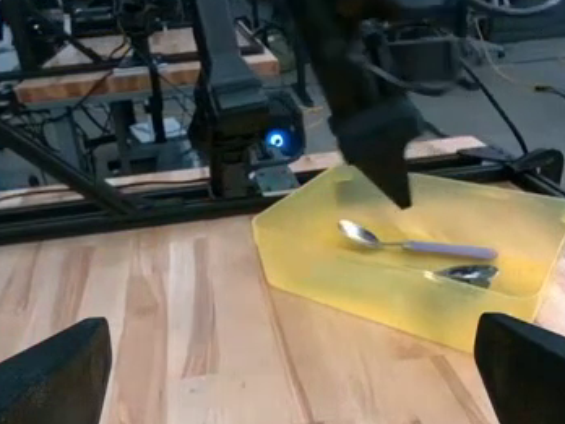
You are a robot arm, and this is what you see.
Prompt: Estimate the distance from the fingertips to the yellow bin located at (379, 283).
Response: ~33.9 centimetres

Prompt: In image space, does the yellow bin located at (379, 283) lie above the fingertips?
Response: yes

